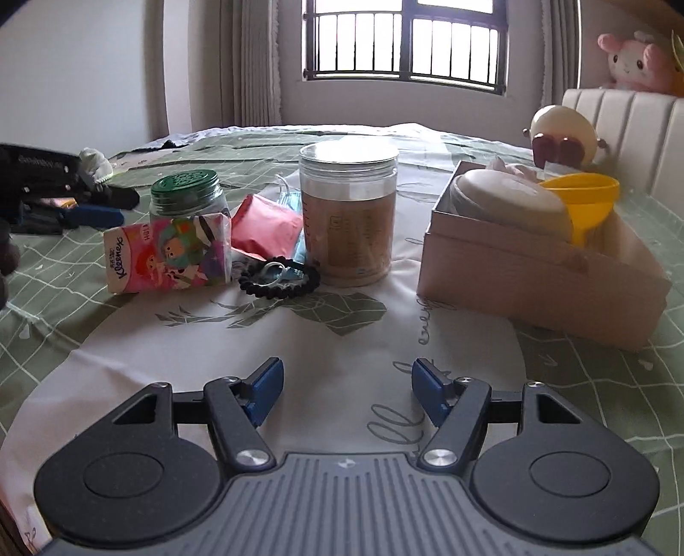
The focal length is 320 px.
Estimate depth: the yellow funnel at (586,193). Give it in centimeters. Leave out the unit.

20.3

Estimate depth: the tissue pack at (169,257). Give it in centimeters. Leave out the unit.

21.5

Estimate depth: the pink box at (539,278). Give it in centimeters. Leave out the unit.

18.4

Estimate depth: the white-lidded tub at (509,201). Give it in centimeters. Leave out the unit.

18.9

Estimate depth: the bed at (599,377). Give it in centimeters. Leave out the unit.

15.3

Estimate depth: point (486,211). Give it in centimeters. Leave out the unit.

19.2

